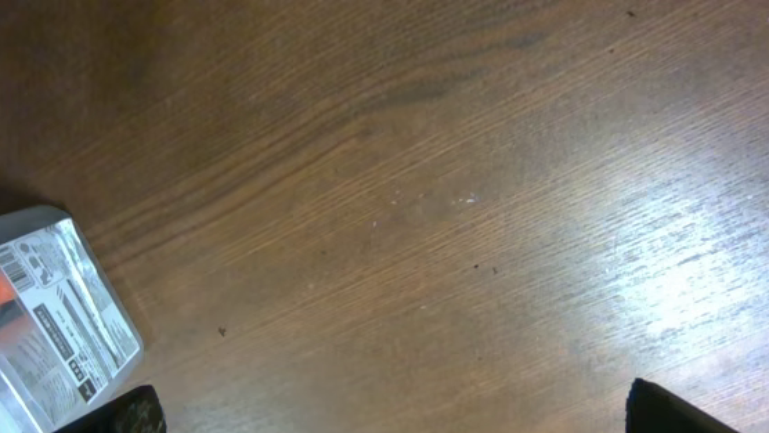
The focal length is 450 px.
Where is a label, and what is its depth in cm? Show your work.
Location: (91, 346)
Opposite edges: (12, 241), (99, 394)
Size in pixels = sqrt((99 - 12)**2 + (394 - 241)**2) = 176 px
Real size ~ 8.8 cm
Distance from the camera = focal length * real size / size in pixels = 450 * 8.8 / 176 = 22.5 cm
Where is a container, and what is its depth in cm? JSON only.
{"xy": [39, 336], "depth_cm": 20.9}
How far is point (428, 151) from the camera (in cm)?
24.7
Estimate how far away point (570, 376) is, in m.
0.292
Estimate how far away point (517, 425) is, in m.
0.306
